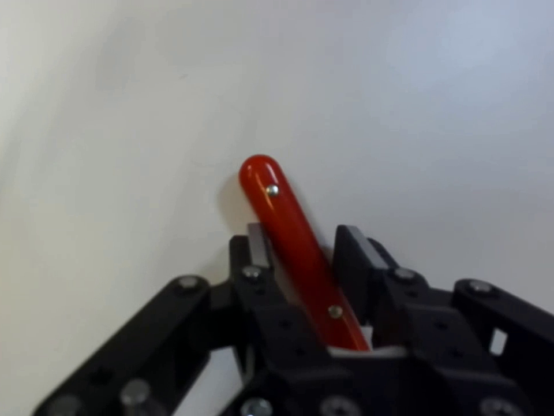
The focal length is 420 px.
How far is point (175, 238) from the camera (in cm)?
17.4
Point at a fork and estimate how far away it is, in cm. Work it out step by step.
Position in the image: (302, 255)
Edges: (282, 267), (321, 248)
Size in the image = sqrt((321 - 282)^2 + (267 - 248)^2) = 43 px
Actual size ≈ 1.7 cm
Distance from the camera = focal length * actual size / size in the image = 420 * 1.7 / 43 = 16.6 cm
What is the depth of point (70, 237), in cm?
17.4
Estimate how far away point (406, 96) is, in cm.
18.3
